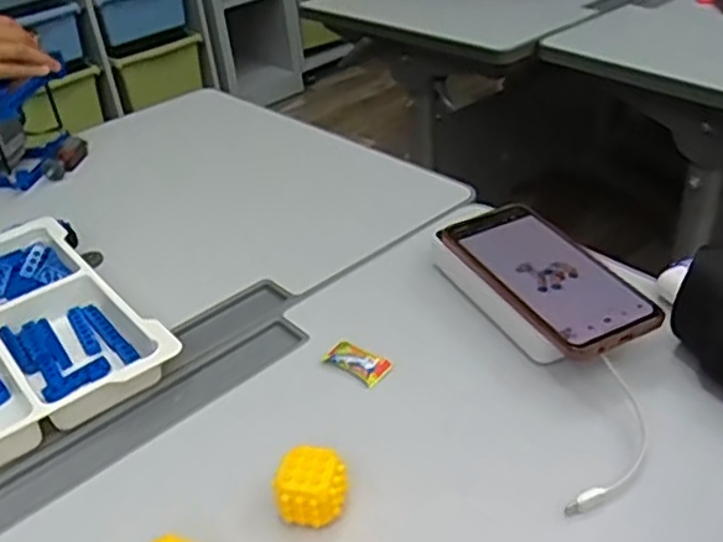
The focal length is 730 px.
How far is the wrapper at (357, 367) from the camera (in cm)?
50.9
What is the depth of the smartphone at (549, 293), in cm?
51.6
